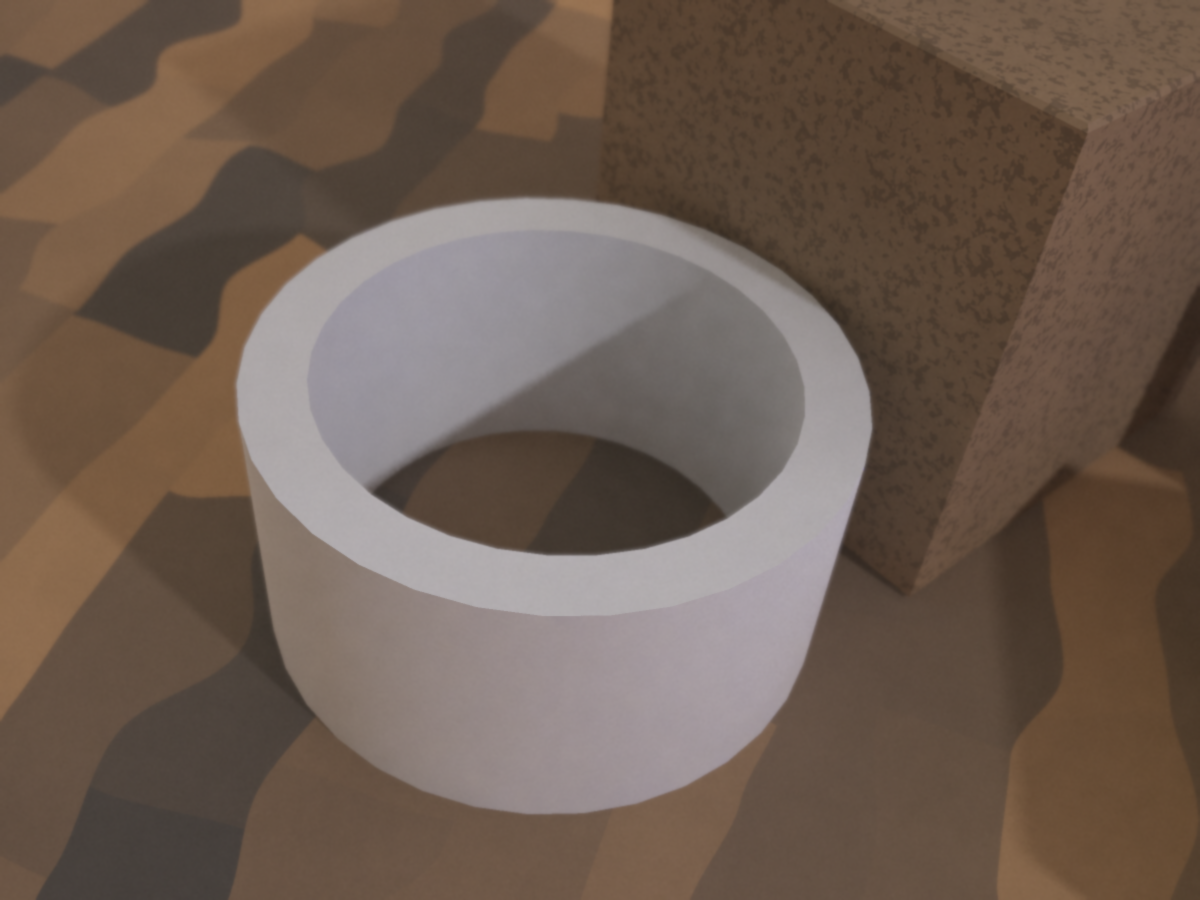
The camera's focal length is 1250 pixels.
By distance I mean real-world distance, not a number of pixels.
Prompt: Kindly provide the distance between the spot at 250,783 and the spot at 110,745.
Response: approx. 0.023 metres

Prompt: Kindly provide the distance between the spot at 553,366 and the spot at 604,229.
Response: approx. 0.032 metres

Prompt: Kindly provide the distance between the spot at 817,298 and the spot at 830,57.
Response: approx. 0.041 metres

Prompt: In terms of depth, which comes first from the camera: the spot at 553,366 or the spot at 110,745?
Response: the spot at 110,745

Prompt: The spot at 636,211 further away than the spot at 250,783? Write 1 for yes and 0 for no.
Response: 1

